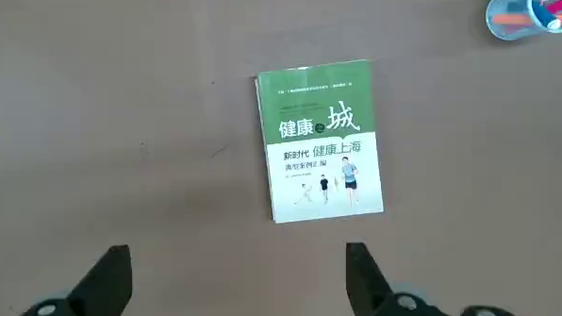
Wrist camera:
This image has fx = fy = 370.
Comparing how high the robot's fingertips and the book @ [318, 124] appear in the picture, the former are lower.
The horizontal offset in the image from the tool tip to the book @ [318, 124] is 9.5 cm right.
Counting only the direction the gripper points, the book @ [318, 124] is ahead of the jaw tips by 41.8 cm.
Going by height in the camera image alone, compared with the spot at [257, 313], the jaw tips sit higher.
